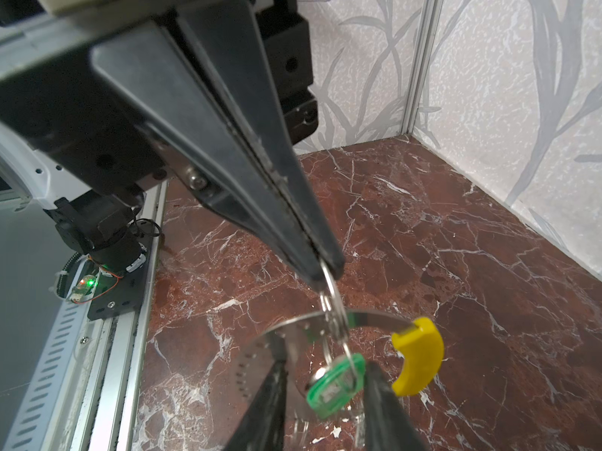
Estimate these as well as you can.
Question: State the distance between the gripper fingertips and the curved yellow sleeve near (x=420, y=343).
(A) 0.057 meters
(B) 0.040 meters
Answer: (B)

